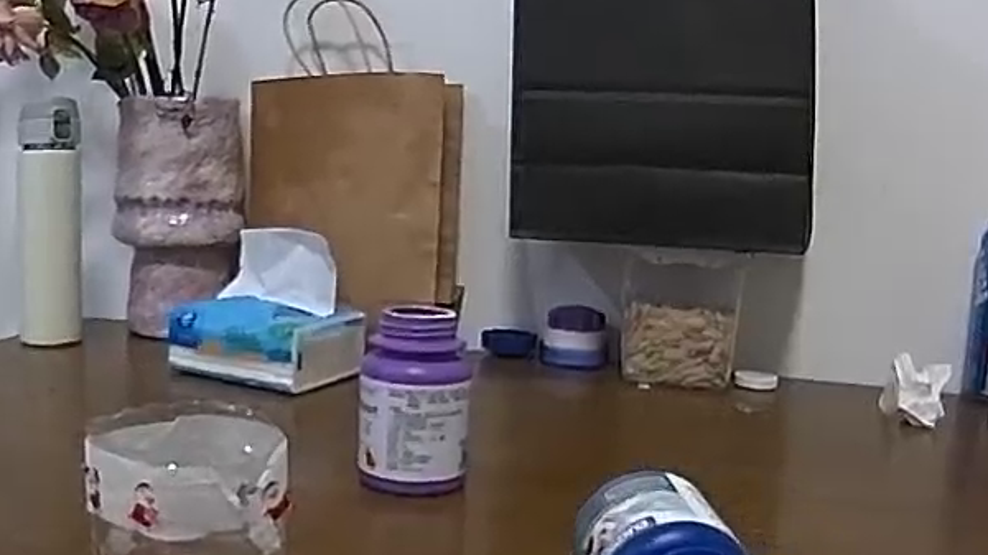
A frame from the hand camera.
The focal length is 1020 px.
3D dist the tissue box at (x=287, y=354) to the vase at (x=177, y=145) (millimetres):
277
closer to camera (the purple bottle vs the tissue box):
purple bottle
the purple bottle major axis length (millimetres):
101
farther target (the cup at (x=186, y=488), the vase):
vase
